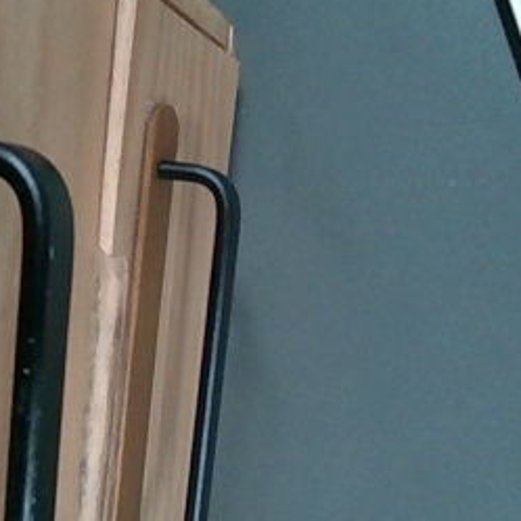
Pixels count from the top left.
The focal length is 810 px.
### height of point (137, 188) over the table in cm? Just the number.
14.6

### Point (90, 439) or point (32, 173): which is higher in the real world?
point (32, 173)

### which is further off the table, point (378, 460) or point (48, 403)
point (48, 403)

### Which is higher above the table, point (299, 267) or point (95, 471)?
point (95, 471)

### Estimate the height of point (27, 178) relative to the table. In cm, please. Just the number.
27.6

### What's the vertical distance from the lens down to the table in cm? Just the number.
42.4

